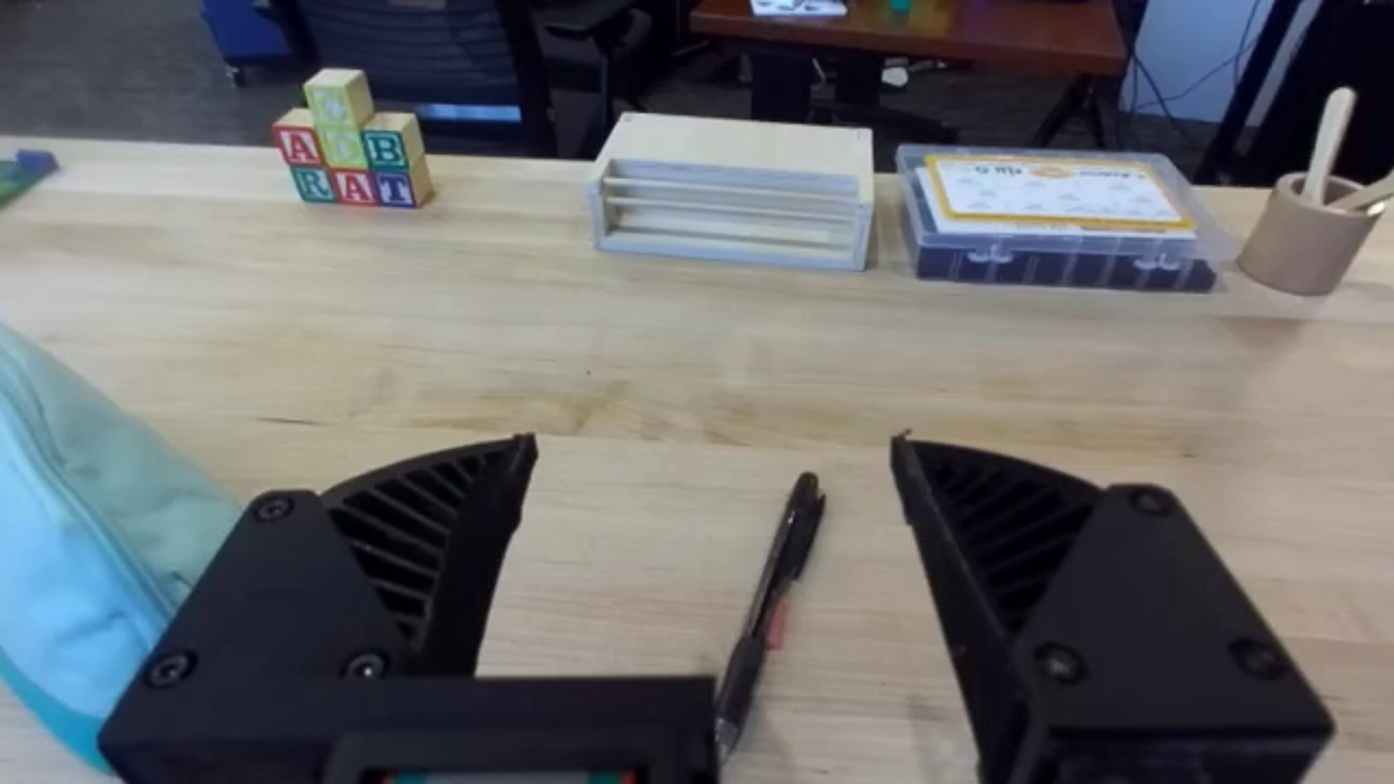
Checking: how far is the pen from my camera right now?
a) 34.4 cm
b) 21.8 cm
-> a) 34.4 cm
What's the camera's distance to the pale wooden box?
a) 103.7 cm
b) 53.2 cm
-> b) 53.2 cm
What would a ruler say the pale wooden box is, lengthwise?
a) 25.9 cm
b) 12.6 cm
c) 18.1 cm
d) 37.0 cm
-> c) 18.1 cm
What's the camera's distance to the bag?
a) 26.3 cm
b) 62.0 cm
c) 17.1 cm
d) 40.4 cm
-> a) 26.3 cm
